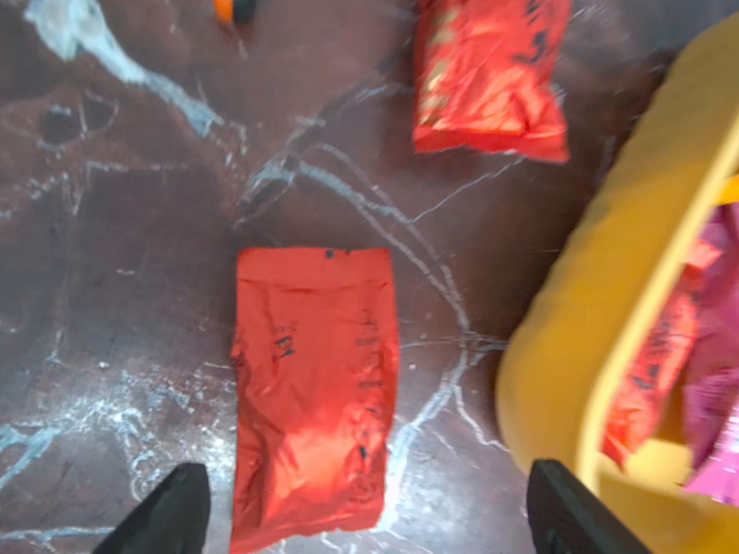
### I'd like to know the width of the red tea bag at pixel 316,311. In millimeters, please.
It's about 51 mm across.

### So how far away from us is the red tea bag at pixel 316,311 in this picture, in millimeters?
About 143 mm from the camera.

